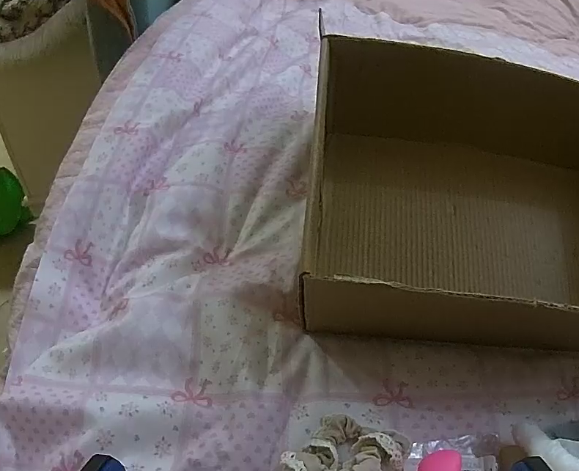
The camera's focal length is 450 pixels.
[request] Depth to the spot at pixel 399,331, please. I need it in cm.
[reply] roughly 27.4 cm
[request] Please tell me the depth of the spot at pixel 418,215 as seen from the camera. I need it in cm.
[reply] roughly 34.4 cm
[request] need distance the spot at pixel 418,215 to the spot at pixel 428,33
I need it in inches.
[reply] roughly 26.0 in
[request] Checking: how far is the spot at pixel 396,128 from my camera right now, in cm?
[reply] roughly 36.9 cm
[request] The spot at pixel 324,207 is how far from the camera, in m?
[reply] roughly 0.350 m
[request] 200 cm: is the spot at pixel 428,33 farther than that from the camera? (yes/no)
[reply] no
